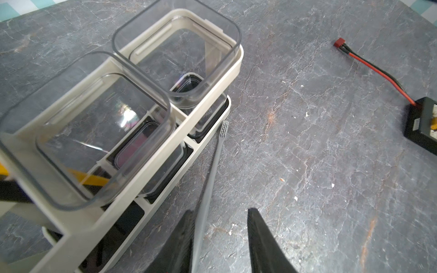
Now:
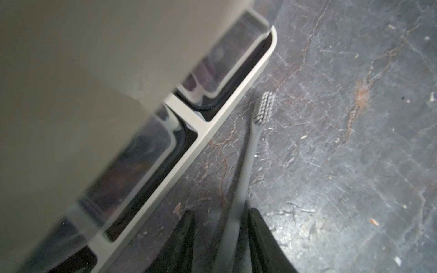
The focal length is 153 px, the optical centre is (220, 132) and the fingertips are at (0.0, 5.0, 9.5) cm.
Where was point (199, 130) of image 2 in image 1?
[194, 148]
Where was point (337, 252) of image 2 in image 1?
[264, 197]
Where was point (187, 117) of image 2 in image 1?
[188, 142]
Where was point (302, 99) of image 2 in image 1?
[240, 121]
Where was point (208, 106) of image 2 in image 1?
[198, 136]
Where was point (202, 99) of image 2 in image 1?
[195, 133]
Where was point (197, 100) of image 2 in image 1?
[193, 133]
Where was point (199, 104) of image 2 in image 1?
[194, 135]
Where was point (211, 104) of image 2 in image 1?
[200, 135]
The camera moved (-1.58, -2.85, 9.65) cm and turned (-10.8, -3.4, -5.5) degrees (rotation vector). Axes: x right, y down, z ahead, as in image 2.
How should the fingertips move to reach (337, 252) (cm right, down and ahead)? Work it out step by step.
In image 1: (264, 197)
Lens distortion: small
With the camera's turn undone = (264, 197) rotated by (10.8, 3.4, 5.5) degrees = (266, 170)
Shift in y = 170 - 252 = -82 px
Pixels from centre = 170 - 132 = 38 px
Depth = (focal length * move down - pixels from centre * move ahead) / shift = (153 * (-2.85) - 38 * 9.65) / (-82) = (-436.05 - 366.7) / (-82) = -802.75 / (-82) = 9.8 cm
Right of the camera ≈ 7.5 cm
Down from the camera ≈ 7.2 cm
From the fingertips = (right, down, depth) - fingertips = (7.5, 7.2, 9.8) - (0.0, 5.0, 9.5) = (7.5, 2.2, 0.3) cm
Is that point where the fingertips would close? no
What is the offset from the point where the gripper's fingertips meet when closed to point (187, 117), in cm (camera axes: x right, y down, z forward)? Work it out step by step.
In image 1: (188, 142)
Lens distortion: small, but non-square pixels can throw off triangulation
Estimated depth ≈ 9.0 cm
Right of the camera = (x - centre x) * depth / focal length = (187 - 220) * 9.0 / 153 = -1.9 cm
Down from the camera = (y - centre y) * depth / focal length = (117 - 132) * 9.0 / 153 = -0.9 cm
From the fingertips = (right, down, depth) - fingertips = (-1.9, -0.9, 9.0) - (0.0, 5.0, 9.5) = (-1.9, -5.9, -0.5) cm
Is that point where the fingertips would close? no
